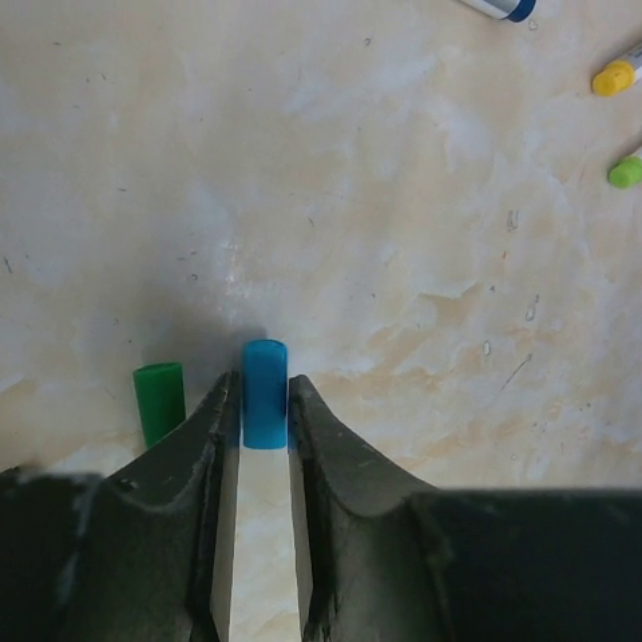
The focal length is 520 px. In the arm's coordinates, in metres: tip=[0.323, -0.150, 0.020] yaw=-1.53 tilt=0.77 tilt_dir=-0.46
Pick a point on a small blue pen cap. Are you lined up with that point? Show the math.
Small blue pen cap: at (265, 357)
Where the gripper would land if lowered straight down: (265, 389)
Error right in the image: about -0.002 m
Error up in the image: about 0.010 m
Image right, in the arm's axes = (cos(yaw), sin(yaw)) = (cos(-1.53), sin(-1.53)) = (0.041, -0.999)
Image up, in the arm's axes = (-sin(yaw), cos(yaw)) = (0.999, 0.041)
Move = error right * image right + error up * image up = -0.002 * (0.041, -0.999) + 0.010 * (0.999, 0.041) = (0.010, 0.002) m
New position = tip + move = (0.323, -0.150) + (0.010, 0.002) = (0.333, -0.148) m
Length of the move = sqrt(0.010^2 + 0.002^2) = 0.010 m
Lined up (within 0.02 m)? 0.010 < 0.02, so yes
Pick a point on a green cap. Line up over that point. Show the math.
Green cap: at (631, 170)
Where the gripper would land if lowered straight down: (265, 389)
Error right in the image: about 0.149 m
Error up in the image: about 0.064 m
Image right, in the arm's axes = (cos(yaw), sin(yaw)) = (cos(-1.53), sin(-1.53)) = (0.041, -0.999)
Image up, in the arm's axes = (-sin(yaw), cos(yaw)) = (0.999, 0.041)
Move = error right * image right + error up * image up = 0.149 * (0.041, -0.999) + 0.064 * (0.999, 0.041) = (0.070, -0.146) m
New position = tip + move = (0.323, -0.150) + (0.070, -0.146) = (0.393, -0.296) m
Length of the move = sqrt(0.070^2 + (-0.146)^2) = 0.162 m
Already lined up (within 0.02 m)? 0.162 >= 0.02, so no
